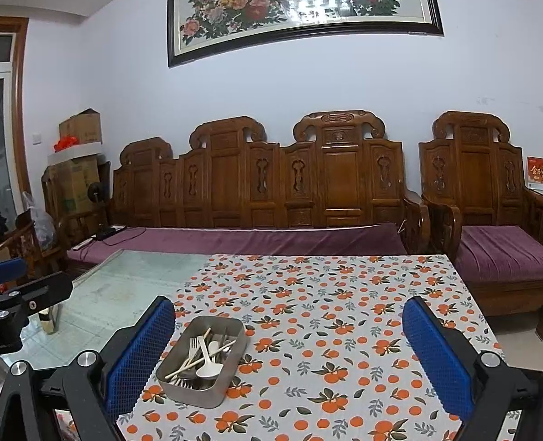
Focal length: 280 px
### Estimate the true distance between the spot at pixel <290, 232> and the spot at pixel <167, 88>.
It comes to 1.36 meters.

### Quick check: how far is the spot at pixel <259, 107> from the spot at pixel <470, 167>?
roughly 1.31 meters

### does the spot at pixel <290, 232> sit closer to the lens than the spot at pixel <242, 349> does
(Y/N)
N.

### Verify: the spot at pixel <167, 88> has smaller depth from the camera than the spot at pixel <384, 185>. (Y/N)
N.

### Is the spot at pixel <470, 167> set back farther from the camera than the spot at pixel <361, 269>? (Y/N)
Y.

